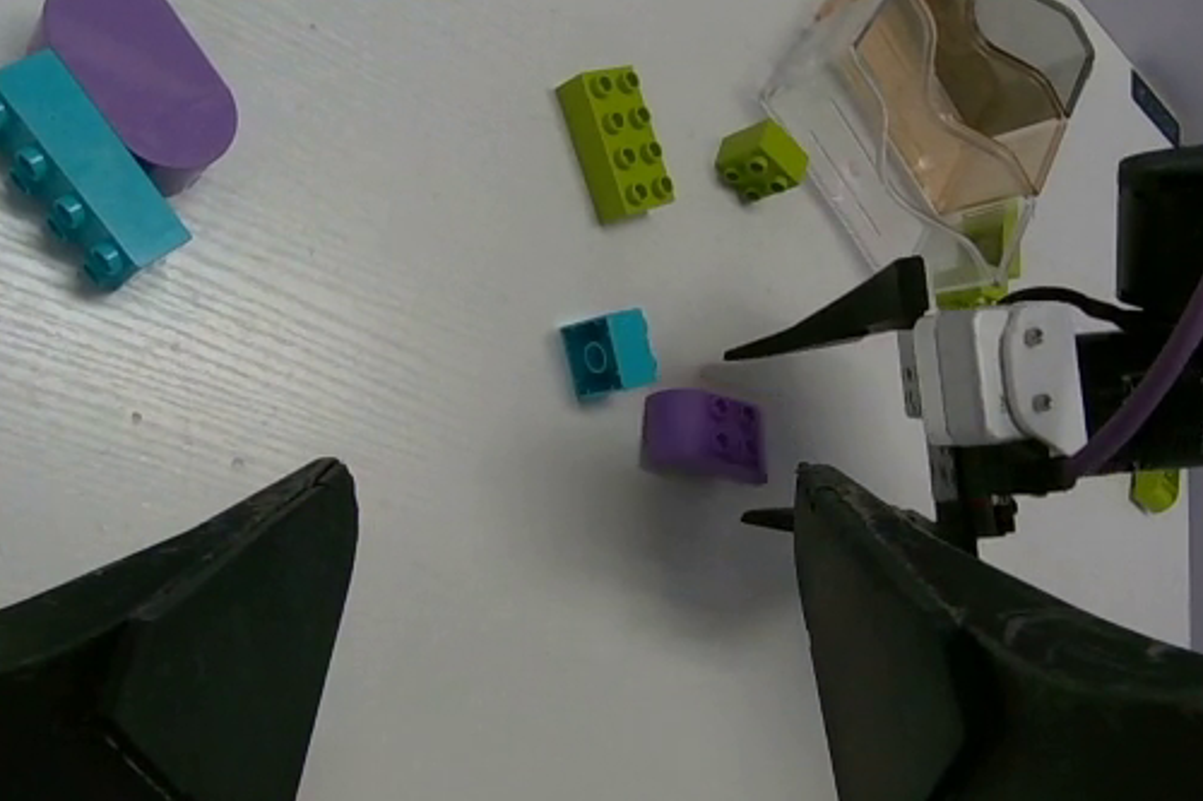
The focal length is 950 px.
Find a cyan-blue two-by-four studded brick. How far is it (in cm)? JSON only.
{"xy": [70, 162], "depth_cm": 26.2}
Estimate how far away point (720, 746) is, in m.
0.429
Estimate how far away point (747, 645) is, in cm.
44.8
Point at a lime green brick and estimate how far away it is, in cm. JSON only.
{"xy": [605, 109], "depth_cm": 40.8}
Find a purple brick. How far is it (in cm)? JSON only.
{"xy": [706, 434], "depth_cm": 37.8}
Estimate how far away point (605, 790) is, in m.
0.387
